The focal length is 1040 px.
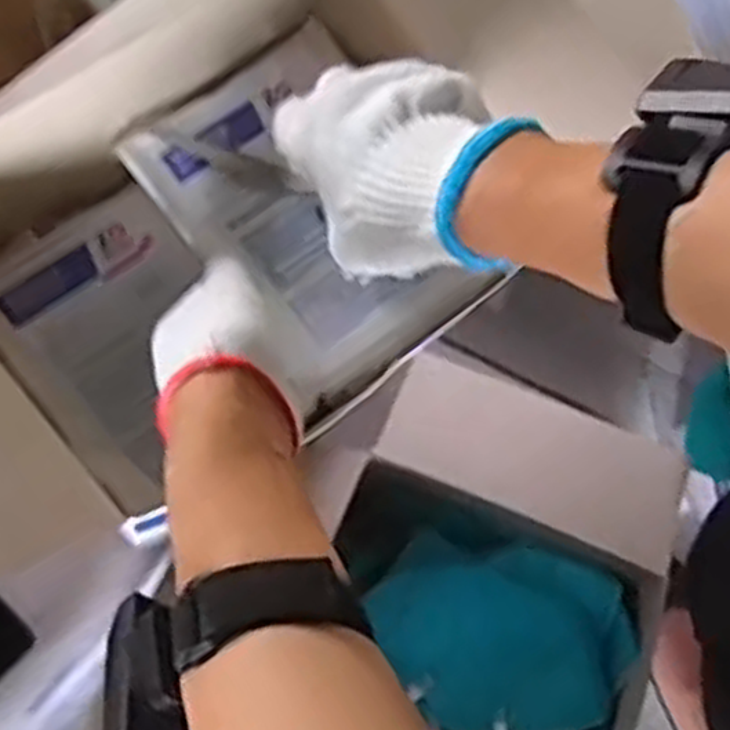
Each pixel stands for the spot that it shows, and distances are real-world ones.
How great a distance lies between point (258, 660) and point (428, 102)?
10.09 inches

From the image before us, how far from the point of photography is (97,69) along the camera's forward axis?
544 mm

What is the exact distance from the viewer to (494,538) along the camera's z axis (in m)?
0.690

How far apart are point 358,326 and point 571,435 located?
7.09 inches

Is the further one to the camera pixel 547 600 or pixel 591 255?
pixel 547 600

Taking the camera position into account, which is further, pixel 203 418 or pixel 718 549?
pixel 718 549

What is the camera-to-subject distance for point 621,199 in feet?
1.209

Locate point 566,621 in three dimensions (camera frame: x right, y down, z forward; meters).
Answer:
(0.129, 0.164, 0.665)

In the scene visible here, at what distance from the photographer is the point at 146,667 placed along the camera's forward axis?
13.94 inches

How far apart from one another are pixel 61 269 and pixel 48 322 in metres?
0.047

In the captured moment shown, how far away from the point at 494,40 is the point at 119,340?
10.14 inches

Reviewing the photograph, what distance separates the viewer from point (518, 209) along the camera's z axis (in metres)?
0.391

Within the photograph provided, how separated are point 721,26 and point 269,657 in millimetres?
724

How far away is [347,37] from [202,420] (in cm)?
30.2

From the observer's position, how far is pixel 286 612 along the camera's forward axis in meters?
0.330

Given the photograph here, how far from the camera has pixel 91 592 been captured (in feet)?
2.117

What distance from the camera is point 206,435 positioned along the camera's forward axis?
1.264ft

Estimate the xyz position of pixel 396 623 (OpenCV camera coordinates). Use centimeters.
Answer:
(2.0, 16.2, 65.2)

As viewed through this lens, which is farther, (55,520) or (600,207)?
(55,520)

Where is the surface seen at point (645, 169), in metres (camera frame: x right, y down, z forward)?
(0.097, -0.068, 0.363)

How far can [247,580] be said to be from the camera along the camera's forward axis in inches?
13.22

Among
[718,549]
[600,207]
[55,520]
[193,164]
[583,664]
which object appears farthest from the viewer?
[583,664]

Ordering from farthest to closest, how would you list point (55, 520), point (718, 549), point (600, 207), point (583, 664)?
point (583, 664)
point (718, 549)
point (55, 520)
point (600, 207)
